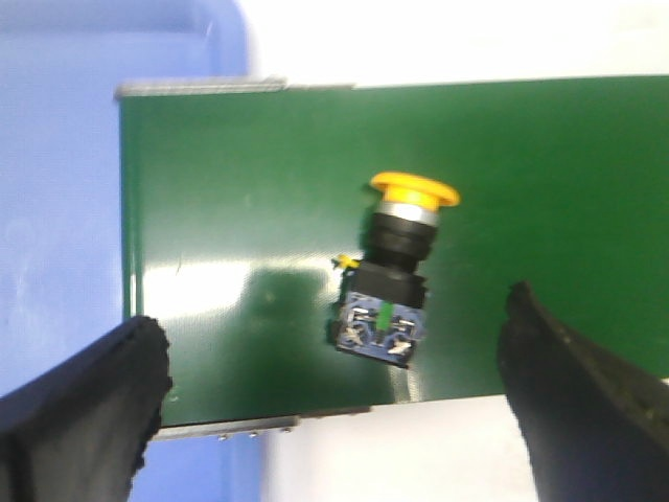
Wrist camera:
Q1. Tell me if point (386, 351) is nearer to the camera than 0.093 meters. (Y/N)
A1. N.

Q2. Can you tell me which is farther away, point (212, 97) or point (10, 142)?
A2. Point (10, 142).

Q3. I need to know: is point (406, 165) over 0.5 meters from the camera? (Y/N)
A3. N.

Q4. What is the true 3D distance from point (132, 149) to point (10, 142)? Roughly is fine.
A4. ~0.11 meters.

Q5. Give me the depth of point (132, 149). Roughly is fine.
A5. ~0.23 meters.

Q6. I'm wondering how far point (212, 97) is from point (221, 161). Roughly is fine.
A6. ~0.03 meters.

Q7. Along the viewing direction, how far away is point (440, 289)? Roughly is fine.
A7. ~0.24 meters.

